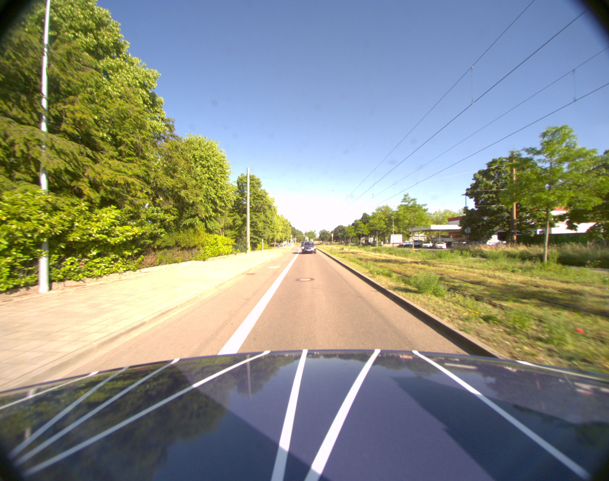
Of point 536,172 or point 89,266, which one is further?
point 536,172

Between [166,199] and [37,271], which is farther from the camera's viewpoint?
[166,199]

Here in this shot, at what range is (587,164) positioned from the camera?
8304mm

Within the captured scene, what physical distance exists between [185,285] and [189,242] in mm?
5903

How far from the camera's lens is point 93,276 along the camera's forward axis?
7413 mm

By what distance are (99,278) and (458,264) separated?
18.2 m

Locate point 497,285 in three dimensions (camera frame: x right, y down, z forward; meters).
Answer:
(7.04, 1.57, 7.84)

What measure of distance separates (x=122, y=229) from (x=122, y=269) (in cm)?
162

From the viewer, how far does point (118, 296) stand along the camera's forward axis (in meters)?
6.21

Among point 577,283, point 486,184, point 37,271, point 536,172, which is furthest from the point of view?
point 486,184

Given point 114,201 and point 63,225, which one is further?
point 114,201

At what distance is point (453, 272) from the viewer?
11340mm

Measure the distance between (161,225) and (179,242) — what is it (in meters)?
1.88

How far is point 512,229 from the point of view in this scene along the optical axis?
24949 millimetres

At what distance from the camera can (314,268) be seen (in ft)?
44.1

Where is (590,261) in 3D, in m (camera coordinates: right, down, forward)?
(17.56, 1.17, 13.20)

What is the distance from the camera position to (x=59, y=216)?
6.40m

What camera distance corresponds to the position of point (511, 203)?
11.2 m

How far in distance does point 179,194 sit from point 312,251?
19432 mm

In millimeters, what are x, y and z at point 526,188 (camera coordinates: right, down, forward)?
(9550, -2362, 9236)

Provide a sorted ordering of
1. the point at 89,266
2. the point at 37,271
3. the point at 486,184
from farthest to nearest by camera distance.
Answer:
the point at 486,184 > the point at 89,266 > the point at 37,271

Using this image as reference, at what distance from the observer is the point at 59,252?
6.22 meters

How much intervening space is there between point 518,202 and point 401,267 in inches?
249
